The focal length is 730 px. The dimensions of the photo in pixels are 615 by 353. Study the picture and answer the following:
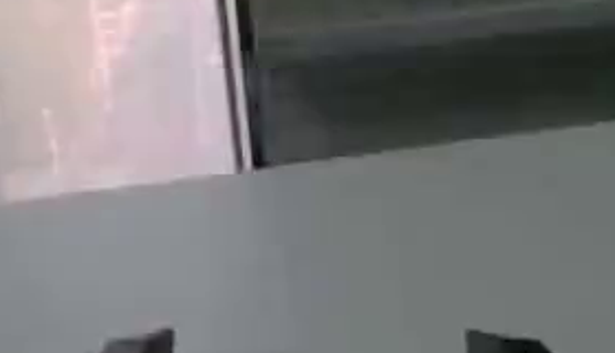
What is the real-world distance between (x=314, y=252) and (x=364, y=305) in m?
0.048

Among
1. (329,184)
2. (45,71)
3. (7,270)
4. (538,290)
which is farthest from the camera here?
(45,71)

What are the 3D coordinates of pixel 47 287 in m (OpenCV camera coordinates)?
(-0.126, 0.054, 0.347)

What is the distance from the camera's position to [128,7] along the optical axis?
1.482 m

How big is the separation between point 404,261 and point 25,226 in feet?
0.695

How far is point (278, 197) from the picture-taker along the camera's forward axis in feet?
1.362

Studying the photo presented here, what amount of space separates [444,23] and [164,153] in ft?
2.763

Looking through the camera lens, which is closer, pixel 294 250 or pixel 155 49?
pixel 294 250

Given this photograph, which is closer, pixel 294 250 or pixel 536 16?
pixel 294 250

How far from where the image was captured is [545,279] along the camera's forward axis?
1.092 feet

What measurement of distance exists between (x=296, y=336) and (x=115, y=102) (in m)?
1.347

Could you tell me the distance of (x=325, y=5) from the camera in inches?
42.03

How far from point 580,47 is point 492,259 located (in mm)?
1185

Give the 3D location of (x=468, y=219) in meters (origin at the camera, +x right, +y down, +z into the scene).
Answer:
(0.083, 0.022, 0.382)

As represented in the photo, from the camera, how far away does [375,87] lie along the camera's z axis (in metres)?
1.384

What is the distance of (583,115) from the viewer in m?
1.487

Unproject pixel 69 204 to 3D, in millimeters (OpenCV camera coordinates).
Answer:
(-140, 16, 422)

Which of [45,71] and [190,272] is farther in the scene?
[45,71]

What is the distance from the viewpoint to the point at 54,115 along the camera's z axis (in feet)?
5.145

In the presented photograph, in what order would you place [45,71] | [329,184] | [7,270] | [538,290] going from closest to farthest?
1. [538,290]
2. [7,270]
3. [329,184]
4. [45,71]

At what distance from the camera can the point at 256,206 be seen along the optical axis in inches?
16.10

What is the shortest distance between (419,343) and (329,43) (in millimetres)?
698

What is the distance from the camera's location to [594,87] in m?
1.457
